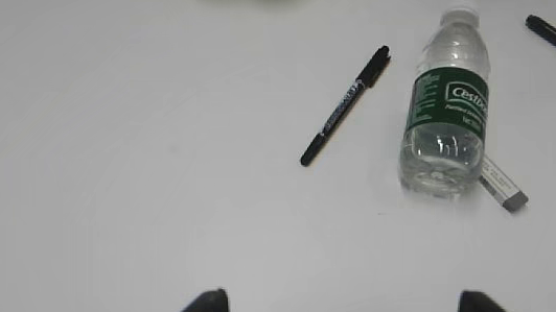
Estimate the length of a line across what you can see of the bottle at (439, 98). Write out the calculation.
Real span ≈ 5.4 cm
Opposite edges: (413, 95), (486, 105)
Span in pixels = √((486 − 413)² + (105 − 95)²) = 74 px
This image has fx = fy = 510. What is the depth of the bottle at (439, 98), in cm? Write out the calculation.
Depth = focal length × real span / span in pixels = 510 × 5.4 / 74 = 37.2 cm
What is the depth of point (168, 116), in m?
0.427
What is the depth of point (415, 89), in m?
0.398
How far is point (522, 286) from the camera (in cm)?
36.1
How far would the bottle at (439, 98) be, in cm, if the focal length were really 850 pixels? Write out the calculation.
Depth = focal length × real span / span in pixels = 850 × 5.4 / 74 = 62.0 cm
